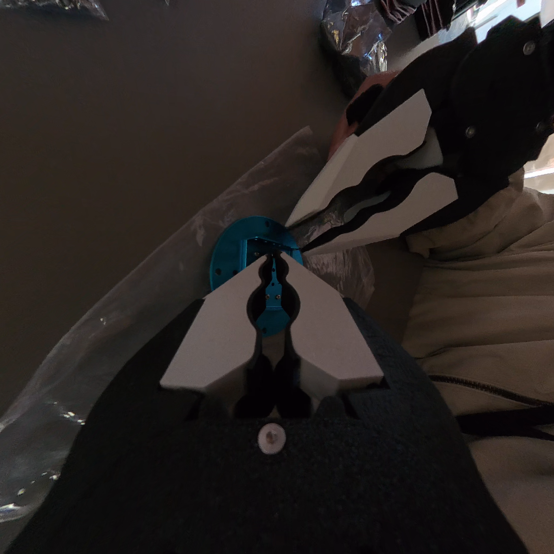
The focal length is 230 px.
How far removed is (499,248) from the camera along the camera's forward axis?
11.32 inches

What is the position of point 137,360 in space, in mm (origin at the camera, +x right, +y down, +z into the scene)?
(-42, 25, 70)

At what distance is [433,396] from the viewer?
62mm

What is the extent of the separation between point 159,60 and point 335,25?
0.149 meters

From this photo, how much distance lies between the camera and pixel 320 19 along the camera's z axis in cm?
19.4

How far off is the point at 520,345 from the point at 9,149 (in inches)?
15.26

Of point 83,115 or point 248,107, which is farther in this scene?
point 248,107

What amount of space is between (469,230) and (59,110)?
1.186 ft

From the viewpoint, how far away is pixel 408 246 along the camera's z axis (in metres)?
0.312

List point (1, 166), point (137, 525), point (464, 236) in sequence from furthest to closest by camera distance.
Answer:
point (464, 236) → point (1, 166) → point (137, 525)

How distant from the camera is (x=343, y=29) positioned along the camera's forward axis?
17.8 cm

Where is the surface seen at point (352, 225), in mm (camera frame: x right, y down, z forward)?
(49, -33, 151)

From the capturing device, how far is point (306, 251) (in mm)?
156

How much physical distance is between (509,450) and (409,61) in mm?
461

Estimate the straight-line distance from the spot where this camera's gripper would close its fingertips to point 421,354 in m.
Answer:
0.243

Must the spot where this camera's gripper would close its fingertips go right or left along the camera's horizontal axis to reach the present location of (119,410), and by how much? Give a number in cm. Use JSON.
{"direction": "left", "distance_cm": 3.9}

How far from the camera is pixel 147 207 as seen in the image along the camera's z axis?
11.4 centimetres

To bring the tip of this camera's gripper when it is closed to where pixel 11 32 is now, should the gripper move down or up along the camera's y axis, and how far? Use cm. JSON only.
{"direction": "up", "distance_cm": 7.5}

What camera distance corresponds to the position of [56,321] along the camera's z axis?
0.306 feet

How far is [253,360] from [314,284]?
0.047 m

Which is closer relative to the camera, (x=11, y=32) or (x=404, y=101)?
(x=11, y=32)

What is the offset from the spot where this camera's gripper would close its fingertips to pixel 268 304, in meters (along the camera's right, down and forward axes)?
(-0.006, 0.033, 0.002)

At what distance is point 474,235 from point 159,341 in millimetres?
348

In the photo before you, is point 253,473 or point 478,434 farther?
point 478,434

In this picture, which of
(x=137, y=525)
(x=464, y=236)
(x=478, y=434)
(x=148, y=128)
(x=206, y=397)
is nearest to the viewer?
(x=137, y=525)

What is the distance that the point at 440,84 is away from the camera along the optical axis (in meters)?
0.124

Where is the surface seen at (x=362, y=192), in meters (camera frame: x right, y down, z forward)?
(0.088, -0.087, 0.239)
